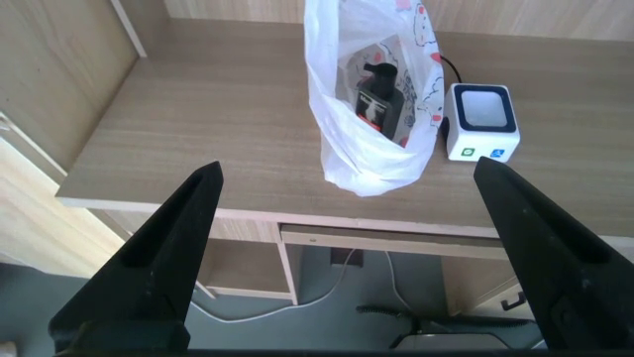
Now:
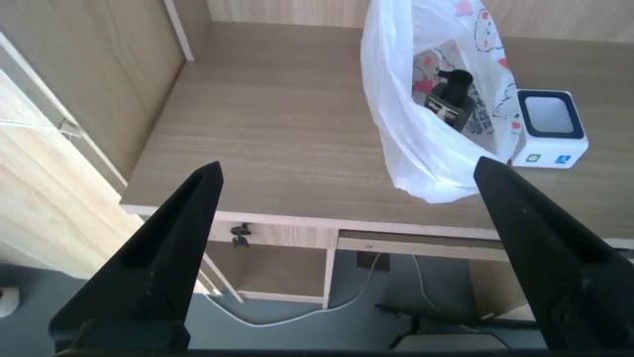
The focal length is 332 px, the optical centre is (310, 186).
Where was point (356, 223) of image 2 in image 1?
[289, 216]
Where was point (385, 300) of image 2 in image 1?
[361, 297]
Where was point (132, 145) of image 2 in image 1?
[75, 139]
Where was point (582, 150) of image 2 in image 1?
[515, 143]
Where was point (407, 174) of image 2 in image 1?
[335, 167]
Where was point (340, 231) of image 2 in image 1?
[279, 225]
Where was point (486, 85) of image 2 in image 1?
[420, 79]
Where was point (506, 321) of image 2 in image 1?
[473, 318]
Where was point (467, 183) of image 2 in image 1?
[388, 176]
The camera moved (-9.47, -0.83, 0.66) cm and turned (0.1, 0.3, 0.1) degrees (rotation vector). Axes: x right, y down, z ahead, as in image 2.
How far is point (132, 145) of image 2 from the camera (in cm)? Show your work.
Match in image 1: (75, 139)
Lens distortion: small
With the camera's turn undone = (75, 139) rotated by (-0.1, -0.3, -0.1) degrees = (72, 140)
Parallax in x = 72 − 132 = -60 px
Pixels from centre = 72 − 310 = -238 px
Depth = (focal length × move right − pixels from centre × move ahead) / parallax = (332 × (-9.47) − (-238) × 0.66) / (-60) = (-3144.04 − (-157.08)) / (-60) = -2986.96 / (-60) = 49.8 cm
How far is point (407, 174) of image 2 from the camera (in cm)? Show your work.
Match in image 1: (335, 167)
Lens distortion: small
With the camera's turn undone = (335, 167) rotated by (-0.1, -0.3, -0.1) degrees = (333, 168)
Parallax in x = 333 − 407 = -74 px
Pixels from centre = 333 − 310 = 23 px
Depth = (focal length × move right − pixels from centre × move ahead) / parallax = (332 × (-9.47) − 23 × 0.66) / (-74) = (-3144.04 − 15.18) / (-74) = -3159.22 / (-74) = 42.7 cm
